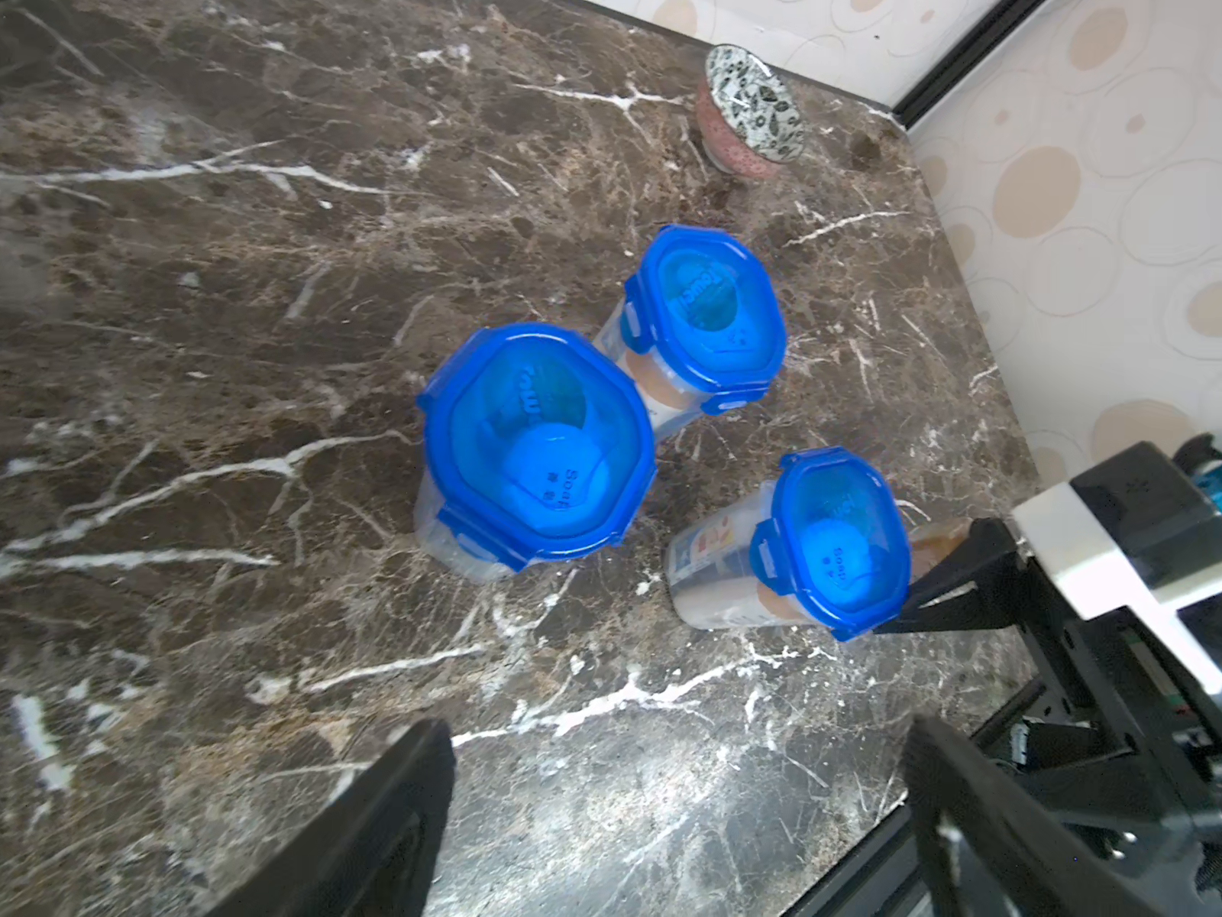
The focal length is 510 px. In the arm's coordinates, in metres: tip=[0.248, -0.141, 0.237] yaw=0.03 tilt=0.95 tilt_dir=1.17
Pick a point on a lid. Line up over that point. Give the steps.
Lid: pixel (539, 437)
Spot straight below the gripper: (468, 696)
Error right in the image ≈ -0.011 m (measured parallel to the ground, though from here the point appears right of the landing spot)
Error up in the image ≈ 0.086 m
Image right, in the arm's axes = (cos(yaw), sin(yaw)) = (cos(0.03), sin(0.03)) = (1.000, 0.030)
Image up, in the arm's axes = (-sin(yaw), cos(yaw)) = (-0.030, 1.000)
Move = error right × image right + error up × image up = -0.011 × (1.000, 0.030) + 0.086 × (-0.030, 1.000) = (-0.014, 0.086) m
Goal = tip + move = (0.248, -0.141) + (-0.014, 0.086) = (0.234, -0.055) m
Length of the move = √((-0.014)² + 0.086²) = 0.087 m
Lined up before moving (within 0.02 m)? 0.087 ≥ 0.02, so no
